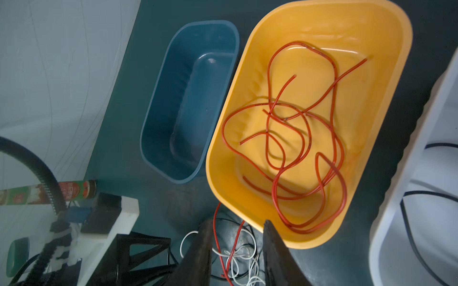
Q: How far should the hand move laterally to line up with the blue bin near 158,118? Measure in meters.
A: 0.152 left
Q: does the yellow bin near 386,104 fall within 0.3 meters of gripper tips
A: yes
Q: Depth of the blue bin near 158,118 from the viewer? Measure in meters. Number only.
A: 0.320
